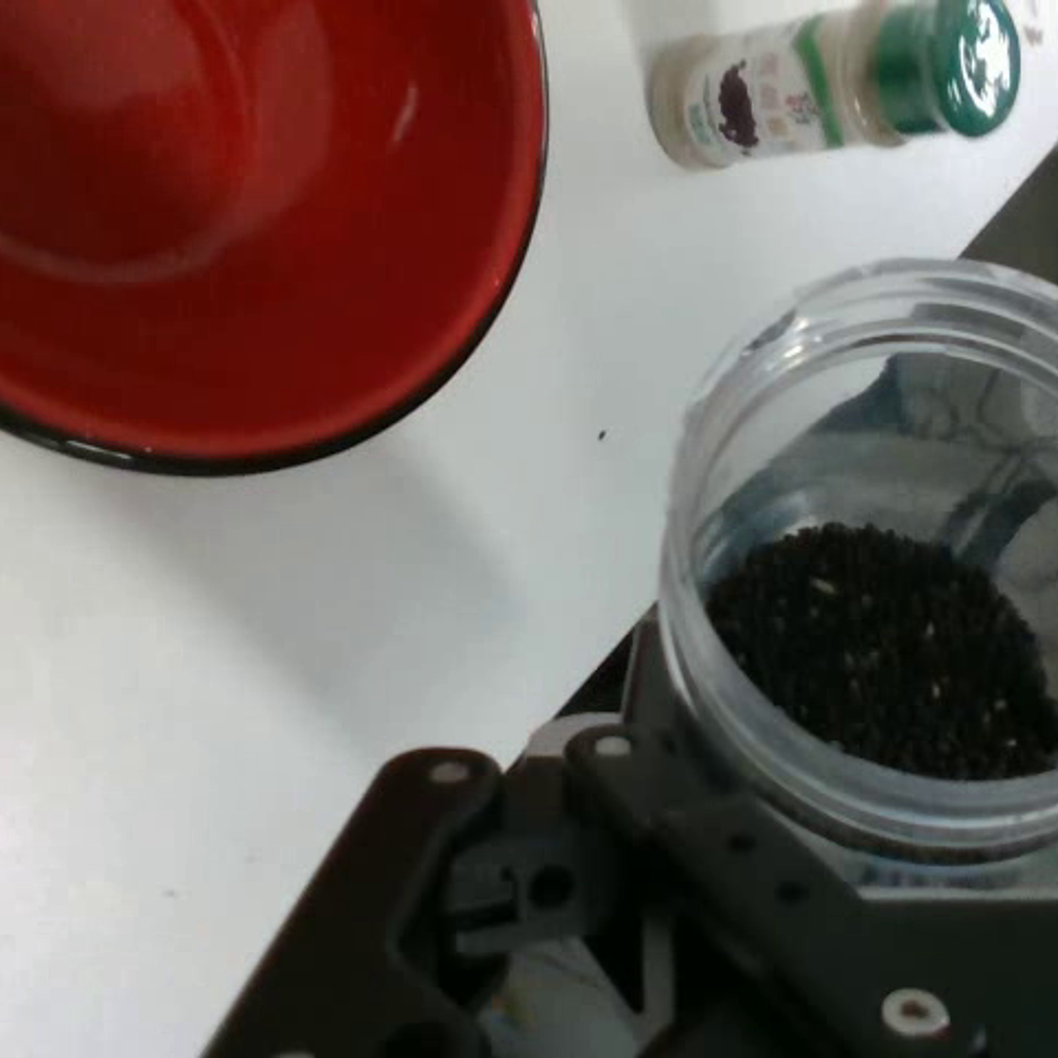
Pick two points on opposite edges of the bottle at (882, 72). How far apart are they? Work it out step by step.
Real span ≈ 10.8 cm
Edges: (652, 100), (1019, 56)
Span in pixels = √((1019 − 652)² + (100 − 56)²) = 370 px
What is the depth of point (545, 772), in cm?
14.7
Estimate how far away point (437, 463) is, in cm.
35.7
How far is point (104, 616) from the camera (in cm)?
30.0
